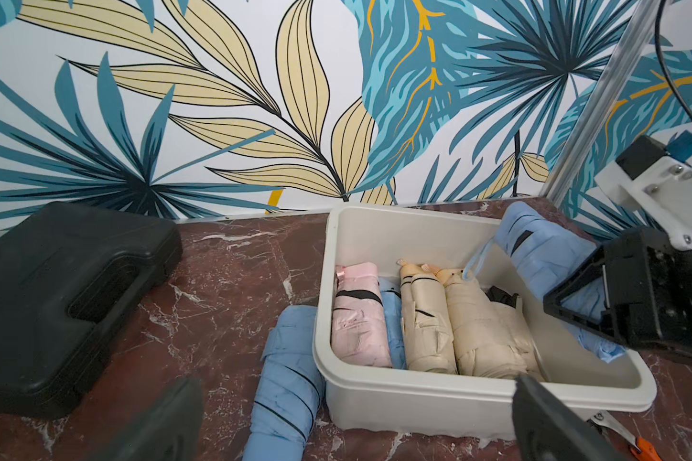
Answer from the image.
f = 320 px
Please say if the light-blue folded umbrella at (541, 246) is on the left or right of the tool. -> Right.
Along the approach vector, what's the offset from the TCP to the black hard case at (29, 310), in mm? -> 188 mm.
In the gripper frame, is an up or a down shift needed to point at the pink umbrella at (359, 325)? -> Down.
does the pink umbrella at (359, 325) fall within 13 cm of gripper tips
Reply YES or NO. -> NO.
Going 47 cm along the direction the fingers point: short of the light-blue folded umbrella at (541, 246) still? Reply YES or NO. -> NO.
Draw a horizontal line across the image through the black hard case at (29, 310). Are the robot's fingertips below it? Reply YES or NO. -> YES.
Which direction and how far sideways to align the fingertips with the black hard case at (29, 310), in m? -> 0.332 m to the left.
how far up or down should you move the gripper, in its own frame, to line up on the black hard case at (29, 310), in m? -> 0.149 m down.
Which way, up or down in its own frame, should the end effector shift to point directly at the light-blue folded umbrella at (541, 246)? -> Down.
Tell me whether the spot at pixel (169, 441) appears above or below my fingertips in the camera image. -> Below.
